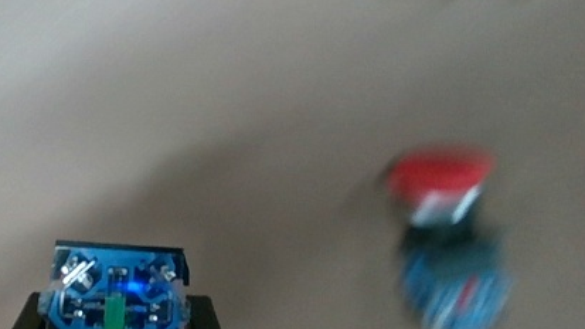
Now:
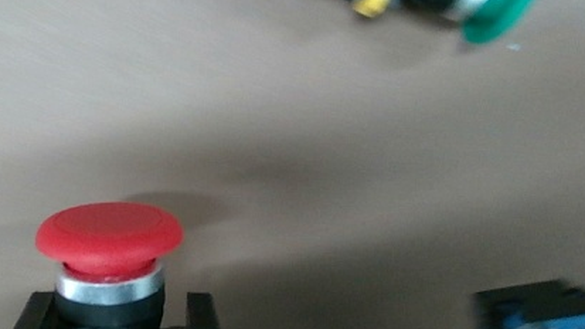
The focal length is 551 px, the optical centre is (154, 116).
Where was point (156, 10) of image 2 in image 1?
[342, 7]
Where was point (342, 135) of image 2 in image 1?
[496, 61]
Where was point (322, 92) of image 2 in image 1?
[475, 34]
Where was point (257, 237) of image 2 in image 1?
[451, 153]
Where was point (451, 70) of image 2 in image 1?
out of view
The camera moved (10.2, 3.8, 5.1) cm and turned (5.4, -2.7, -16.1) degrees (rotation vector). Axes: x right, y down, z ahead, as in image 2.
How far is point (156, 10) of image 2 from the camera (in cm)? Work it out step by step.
Same point in image 1: (342, 7)
Lens distortion: small
Corrected for the turn = (342, 7) rotated by (-5.4, 2.7, 16.1) degrees = (385, 118)
Shift in x = 385 - 156 = 229 px
Pixels from centre = 385 - 154 = 231 px
Depth = (focal length * move right - pixels from centre * move ahead) / shift = (551 * 10.2 - 231 * 5.1) / 229 = (5620.2 - 1178.1) / 229 = 4442.1 / 229 = 19.4 cm
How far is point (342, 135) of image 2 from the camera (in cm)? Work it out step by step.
Same point in image 1: (496, 61)
Lens distortion: small
Corrected for the turn = (496, 61) rotated by (-5.4, 2.7, 16.1) degrees = (529, 215)
Shift in x = 529 - 342 = 187 px
Pixels from centre = 529 - 154 = 375 px
Depth = (focal length * move right - pixels from centre * move ahead) / shift = (551 * 10.2 - 375 * 5.1) / 187 = (5620.2 - 1912.5) / 187 = 3707.7 / 187 = 19.8 cm
